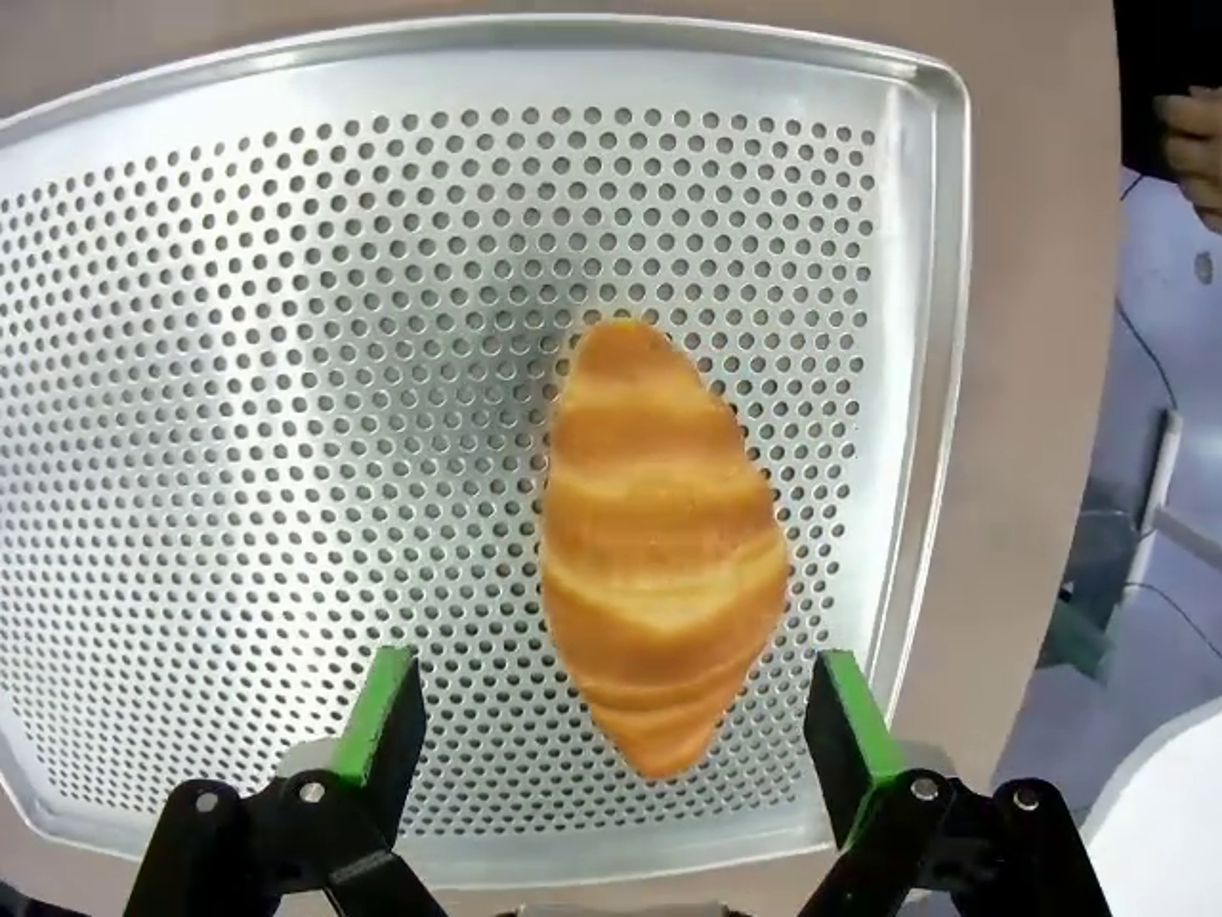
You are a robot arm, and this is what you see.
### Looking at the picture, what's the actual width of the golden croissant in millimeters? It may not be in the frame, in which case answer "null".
66

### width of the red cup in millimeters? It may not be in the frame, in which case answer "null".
null

